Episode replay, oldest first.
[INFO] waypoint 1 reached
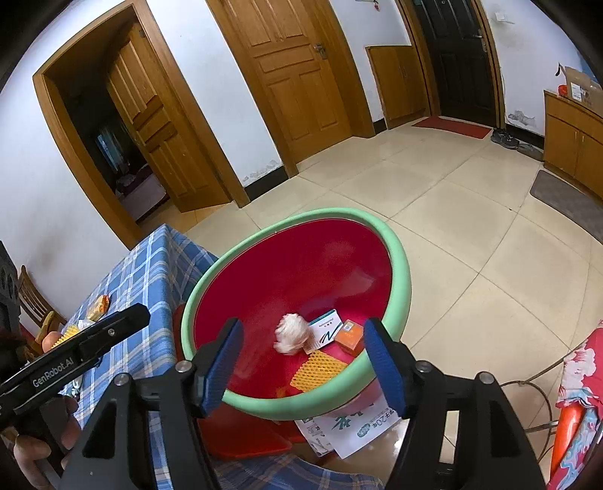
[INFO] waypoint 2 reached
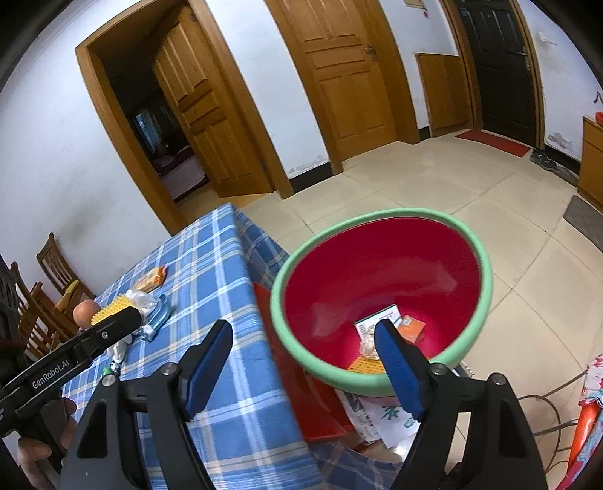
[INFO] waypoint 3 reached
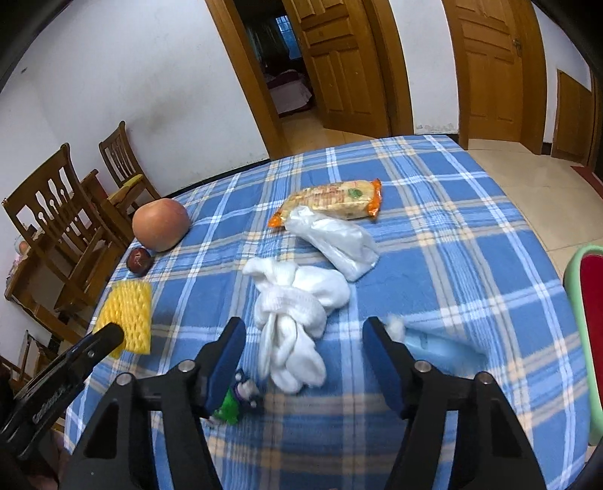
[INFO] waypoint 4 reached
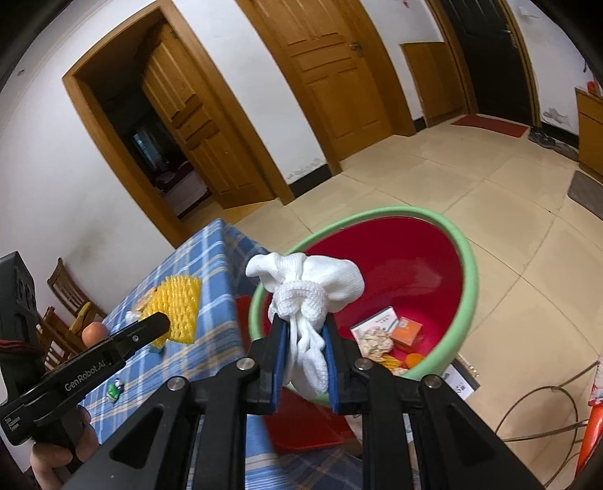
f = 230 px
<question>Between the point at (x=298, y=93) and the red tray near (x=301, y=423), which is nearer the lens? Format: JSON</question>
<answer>{"answer": "red tray near (x=301, y=423)"}</answer>
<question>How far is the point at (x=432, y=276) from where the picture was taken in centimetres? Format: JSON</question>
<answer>{"answer_cm": 28.1}</answer>
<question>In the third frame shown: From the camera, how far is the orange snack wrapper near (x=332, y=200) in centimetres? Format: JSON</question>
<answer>{"answer_cm": 19.5}</answer>
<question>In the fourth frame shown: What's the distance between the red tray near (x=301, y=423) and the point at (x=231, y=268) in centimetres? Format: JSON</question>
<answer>{"answer_cm": 24.8}</answer>
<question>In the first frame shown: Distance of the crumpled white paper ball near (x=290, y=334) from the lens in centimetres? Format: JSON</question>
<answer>{"answer_cm": 36.1}</answer>
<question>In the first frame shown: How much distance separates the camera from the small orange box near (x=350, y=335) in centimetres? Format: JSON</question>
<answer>{"answer_cm": 36.4}</answer>
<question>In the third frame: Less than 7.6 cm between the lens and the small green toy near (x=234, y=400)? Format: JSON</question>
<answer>{"answer": false}</answer>
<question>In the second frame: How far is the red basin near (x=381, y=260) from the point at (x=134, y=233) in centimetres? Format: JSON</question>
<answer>{"answer_cm": 177.5}</answer>
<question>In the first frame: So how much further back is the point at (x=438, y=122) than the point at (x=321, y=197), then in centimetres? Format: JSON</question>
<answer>{"answer_cm": 36.2}</answer>
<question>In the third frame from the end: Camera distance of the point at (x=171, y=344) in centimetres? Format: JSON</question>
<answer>{"answer_cm": 23.9}</answer>
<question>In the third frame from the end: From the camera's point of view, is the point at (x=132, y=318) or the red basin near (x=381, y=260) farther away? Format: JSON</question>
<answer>{"answer": "red basin near (x=381, y=260)"}</answer>
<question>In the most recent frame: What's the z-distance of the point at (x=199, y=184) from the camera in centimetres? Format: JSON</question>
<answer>{"answer_cm": 304.7}</answer>
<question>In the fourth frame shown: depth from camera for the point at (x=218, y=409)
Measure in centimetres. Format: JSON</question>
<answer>{"answer_cm": 5.3}</answer>
